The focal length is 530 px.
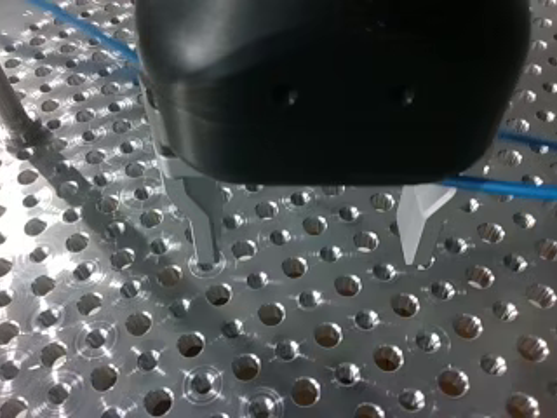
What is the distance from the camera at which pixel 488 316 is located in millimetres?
174

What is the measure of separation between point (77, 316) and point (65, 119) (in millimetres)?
105

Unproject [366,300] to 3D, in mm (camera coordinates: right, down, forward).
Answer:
(30, 31, 180)

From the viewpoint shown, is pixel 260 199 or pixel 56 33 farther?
pixel 56 33

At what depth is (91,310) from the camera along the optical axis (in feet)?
0.61

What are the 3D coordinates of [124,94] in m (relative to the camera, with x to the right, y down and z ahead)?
(-0.074, -0.054, 0.254)

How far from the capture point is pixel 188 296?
0.605 ft

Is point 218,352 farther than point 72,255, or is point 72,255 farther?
point 72,255

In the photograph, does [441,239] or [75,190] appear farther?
[75,190]

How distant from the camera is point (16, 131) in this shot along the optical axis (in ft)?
0.77

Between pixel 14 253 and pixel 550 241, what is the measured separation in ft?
0.65

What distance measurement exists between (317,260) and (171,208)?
2.47 inches

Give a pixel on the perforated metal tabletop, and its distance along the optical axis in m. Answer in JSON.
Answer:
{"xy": [317, 349], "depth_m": 0.170}

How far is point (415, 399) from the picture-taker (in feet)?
0.52

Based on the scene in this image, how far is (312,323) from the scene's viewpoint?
0.18m

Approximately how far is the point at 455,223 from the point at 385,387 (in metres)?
0.07

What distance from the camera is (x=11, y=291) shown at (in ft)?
0.62

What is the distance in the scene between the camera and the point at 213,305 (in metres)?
0.18
